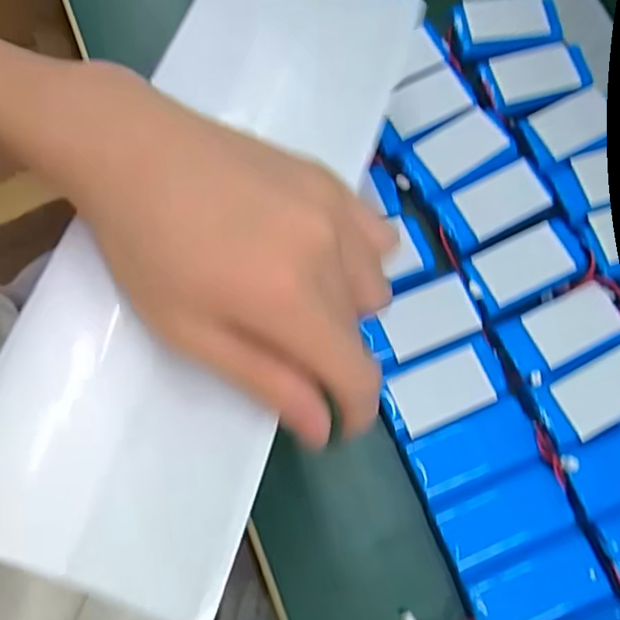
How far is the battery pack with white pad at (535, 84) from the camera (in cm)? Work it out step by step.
Edges: (487, 93), (581, 53)
Real size: about 6.2 cm
Size in pixels = sqrt((581 - 487)^2 + (93 - 53)^2) = 102 px
Focal length: about 570 px
Depth = focal length * real size / size in pixels = 570 * 6.2 / 102 = 34.6 cm
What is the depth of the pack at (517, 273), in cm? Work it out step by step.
Edges: (480, 291), (575, 237)
Real size: about 6.1 cm
Size in pixels = sqrt((575 - 480)^2 + (291 - 237)^2) = 109 px
Depth = focal length * real size / size in pixels = 570 * 6.1 / 109 = 31.9 cm
